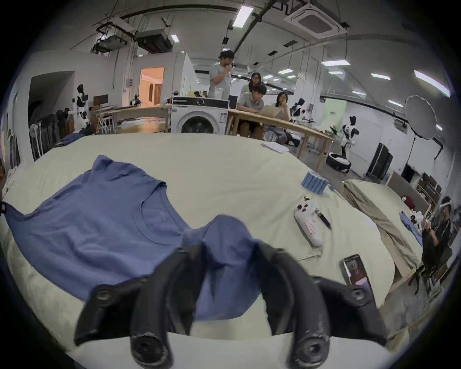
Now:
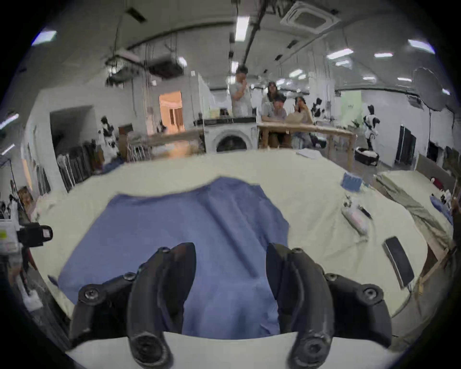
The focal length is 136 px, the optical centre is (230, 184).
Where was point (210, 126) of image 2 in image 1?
[179, 104]
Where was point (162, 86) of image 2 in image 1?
[147, 60]
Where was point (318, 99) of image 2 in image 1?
[301, 100]
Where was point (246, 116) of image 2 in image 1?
[218, 99]
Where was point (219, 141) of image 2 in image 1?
[186, 121]
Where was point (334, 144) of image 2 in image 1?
[308, 145]
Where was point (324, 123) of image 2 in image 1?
[301, 123]
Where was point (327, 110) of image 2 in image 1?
[308, 112]
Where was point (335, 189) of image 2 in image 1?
[293, 187]
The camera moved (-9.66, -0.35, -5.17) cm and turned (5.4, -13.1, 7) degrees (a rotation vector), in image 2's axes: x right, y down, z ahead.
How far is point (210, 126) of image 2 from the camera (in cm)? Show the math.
In image 1: (179, 104)
Lens distortion: too large to triangulate
Depth ≈ 136.9 cm
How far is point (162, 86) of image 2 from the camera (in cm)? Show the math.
In image 1: (147, 60)
Lens distortion: too large to triangulate
Depth ≈ 477.0 cm
